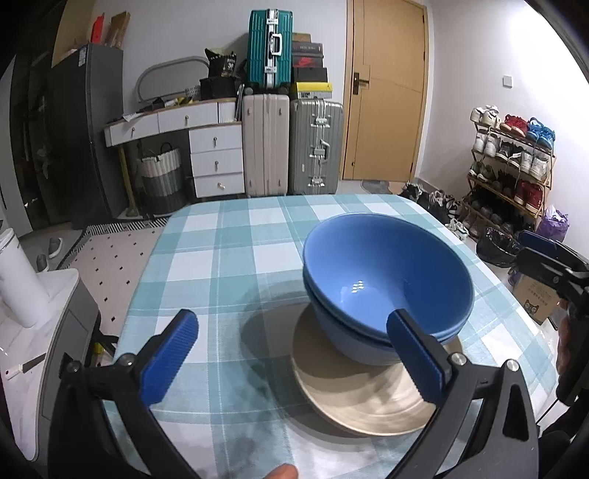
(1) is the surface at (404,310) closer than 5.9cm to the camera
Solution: No.
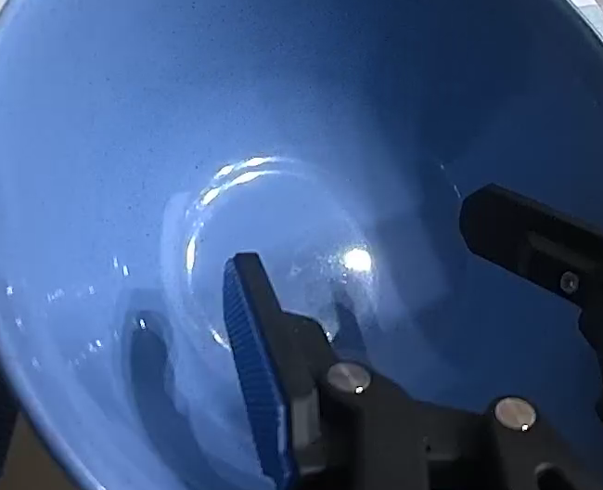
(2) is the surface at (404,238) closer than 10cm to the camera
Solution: No.
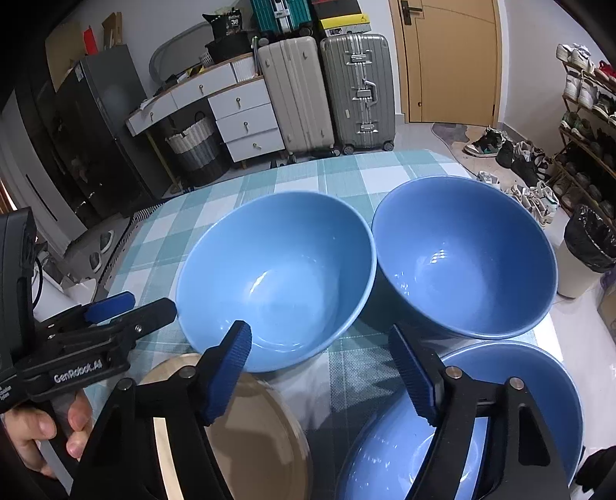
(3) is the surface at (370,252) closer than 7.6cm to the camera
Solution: No.
